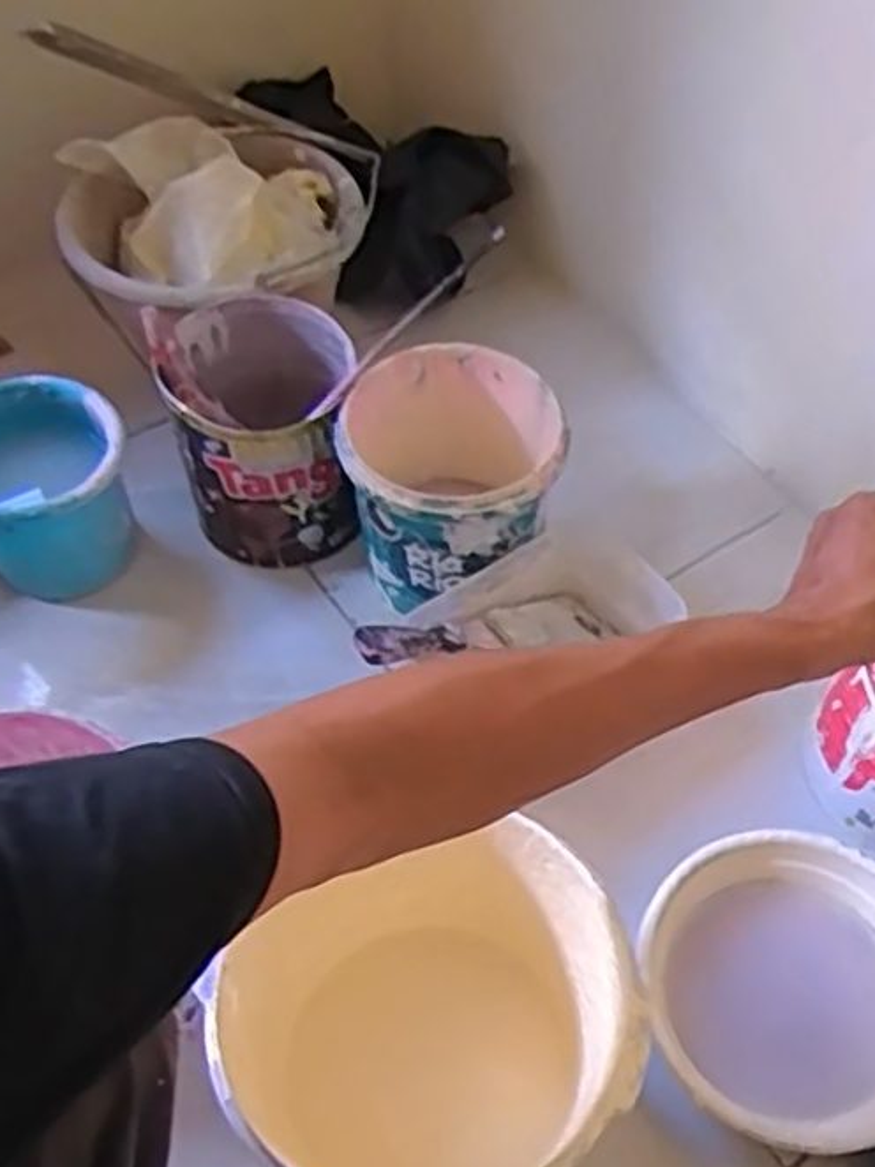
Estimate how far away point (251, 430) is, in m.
0.809
